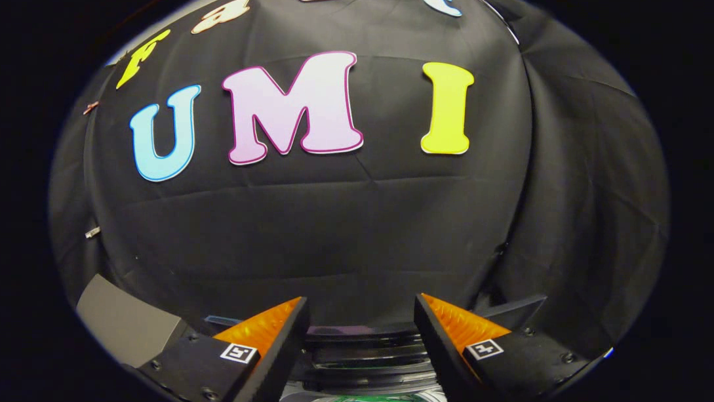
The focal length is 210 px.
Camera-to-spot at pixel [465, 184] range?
It's roughly 0.576m from the lens.

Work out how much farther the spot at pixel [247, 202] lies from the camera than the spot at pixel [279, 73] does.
by 0.121m

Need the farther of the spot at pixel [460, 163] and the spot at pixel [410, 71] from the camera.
The spot at pixel [460, 163], I'd say.

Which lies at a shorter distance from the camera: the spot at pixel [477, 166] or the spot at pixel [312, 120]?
The spot at pixel [312, 120] is closer to the camera.

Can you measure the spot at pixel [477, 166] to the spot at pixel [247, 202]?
Looks like 0.667m.

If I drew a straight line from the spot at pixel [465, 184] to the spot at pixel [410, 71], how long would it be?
Approximately 0.396m.

